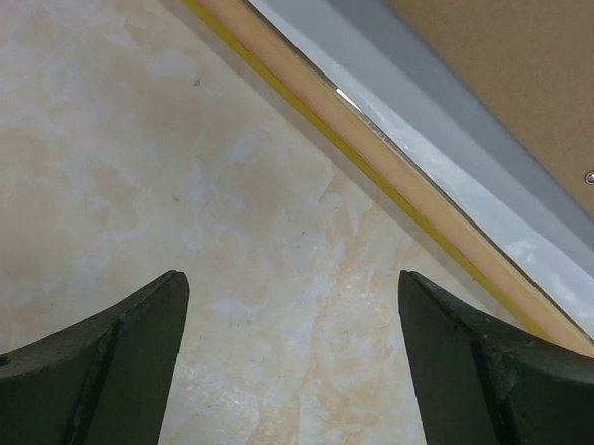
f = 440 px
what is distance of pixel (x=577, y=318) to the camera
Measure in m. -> 0.267 m
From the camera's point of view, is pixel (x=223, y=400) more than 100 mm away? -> yes
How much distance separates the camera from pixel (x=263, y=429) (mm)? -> 255 mm
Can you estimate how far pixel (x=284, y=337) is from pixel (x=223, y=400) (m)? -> 0.051 m
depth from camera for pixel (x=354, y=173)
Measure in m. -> 0.249 m
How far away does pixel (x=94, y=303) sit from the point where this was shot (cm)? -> 23.6 cm
